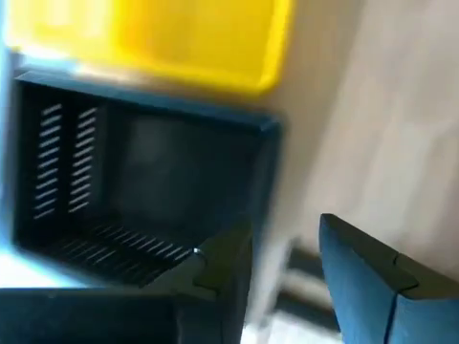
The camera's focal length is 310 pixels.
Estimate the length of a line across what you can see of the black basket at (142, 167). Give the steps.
Real size ~ 28.8 cm
Opposite edges: (11, 166), (264, 214)
Size in pixels = sqrt((264 - 11)**2 + (214 - 166)**2) = 258 px
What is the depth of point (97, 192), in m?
0.413
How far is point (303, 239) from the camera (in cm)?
35.7
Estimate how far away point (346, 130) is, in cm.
33.3
